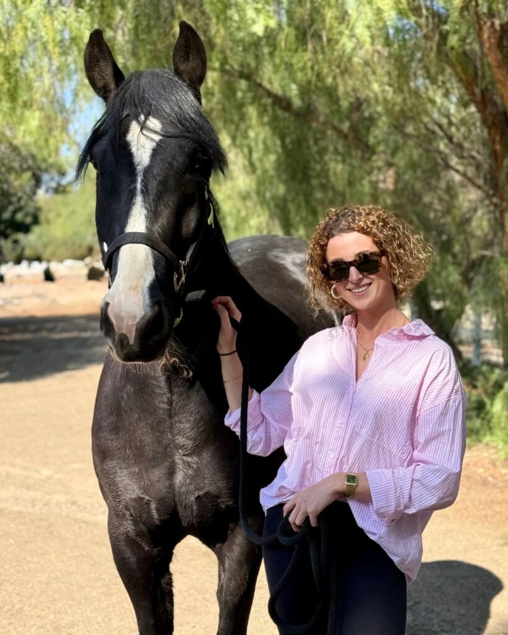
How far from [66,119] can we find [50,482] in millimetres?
3143

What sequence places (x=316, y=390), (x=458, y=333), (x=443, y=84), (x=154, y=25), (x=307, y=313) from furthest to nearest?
(x=458, y=333) → (x=443, y=84) → (x=154, y=25) → (x=307, y=313) → (x=316, y=390)

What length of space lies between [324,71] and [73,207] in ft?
98.6

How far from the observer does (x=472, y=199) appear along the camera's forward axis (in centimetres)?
807

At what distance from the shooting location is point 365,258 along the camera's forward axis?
1988 millimetres

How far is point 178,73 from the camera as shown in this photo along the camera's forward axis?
236 cm

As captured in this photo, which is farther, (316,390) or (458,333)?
(458,333)

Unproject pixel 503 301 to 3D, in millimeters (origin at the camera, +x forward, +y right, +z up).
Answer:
(6852, 2145, 136)

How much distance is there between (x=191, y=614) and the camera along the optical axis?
3729 millimetres

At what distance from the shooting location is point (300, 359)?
217 cm

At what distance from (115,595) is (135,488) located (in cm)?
188

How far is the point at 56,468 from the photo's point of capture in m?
6.26

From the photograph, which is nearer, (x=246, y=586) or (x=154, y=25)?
(x=246, y=586)

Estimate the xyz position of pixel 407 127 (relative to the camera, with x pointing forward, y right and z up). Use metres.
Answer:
(8.00, 1.54, 1.90)

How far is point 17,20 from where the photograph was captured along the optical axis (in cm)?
509

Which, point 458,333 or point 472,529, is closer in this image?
point 472,529

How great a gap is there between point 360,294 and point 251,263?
2297 millimetres

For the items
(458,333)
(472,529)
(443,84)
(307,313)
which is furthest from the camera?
(458,333)

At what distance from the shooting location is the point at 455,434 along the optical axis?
1.83 meters

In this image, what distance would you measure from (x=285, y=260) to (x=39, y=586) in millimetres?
2144

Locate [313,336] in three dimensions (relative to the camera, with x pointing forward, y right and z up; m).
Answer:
(2.21, 0.17, -0.05)

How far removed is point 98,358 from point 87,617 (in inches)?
359

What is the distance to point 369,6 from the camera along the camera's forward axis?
4.44 m
